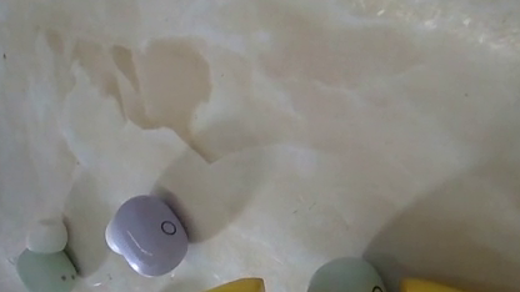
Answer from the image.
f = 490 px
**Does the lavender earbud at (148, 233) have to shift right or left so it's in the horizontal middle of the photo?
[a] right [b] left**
a

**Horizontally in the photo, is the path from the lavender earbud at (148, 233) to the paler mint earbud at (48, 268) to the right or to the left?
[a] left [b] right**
a

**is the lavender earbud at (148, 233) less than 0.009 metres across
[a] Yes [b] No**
b

